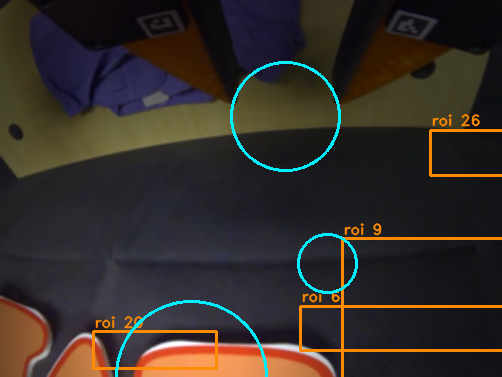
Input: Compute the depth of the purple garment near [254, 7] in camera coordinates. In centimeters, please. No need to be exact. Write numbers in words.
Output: thirty-one centimetres
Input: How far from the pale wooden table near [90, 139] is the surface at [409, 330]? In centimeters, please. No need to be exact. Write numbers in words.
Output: sixty-six centimetres
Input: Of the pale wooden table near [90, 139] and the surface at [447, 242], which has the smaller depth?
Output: the surface at [447, 242]
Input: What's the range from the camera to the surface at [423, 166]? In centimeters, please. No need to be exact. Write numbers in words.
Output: thirty-two centimetres
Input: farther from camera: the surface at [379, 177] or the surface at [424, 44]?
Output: the surface at [379, 177]
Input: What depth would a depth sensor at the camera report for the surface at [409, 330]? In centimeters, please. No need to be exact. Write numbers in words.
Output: fifteen centimetres
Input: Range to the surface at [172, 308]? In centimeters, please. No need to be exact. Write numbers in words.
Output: nineteen centimetres
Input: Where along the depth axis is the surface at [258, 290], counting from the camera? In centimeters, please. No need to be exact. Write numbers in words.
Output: nineteen centimetres
